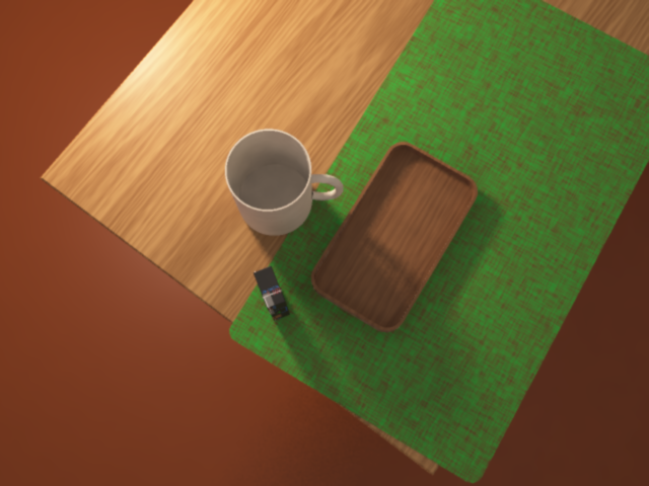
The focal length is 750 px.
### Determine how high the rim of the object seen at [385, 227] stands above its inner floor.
15 millimetres

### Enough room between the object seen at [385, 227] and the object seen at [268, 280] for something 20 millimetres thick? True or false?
true

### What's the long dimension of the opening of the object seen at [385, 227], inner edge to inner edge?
218 millimetres

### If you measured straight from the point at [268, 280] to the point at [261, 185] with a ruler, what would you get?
182 millimetres

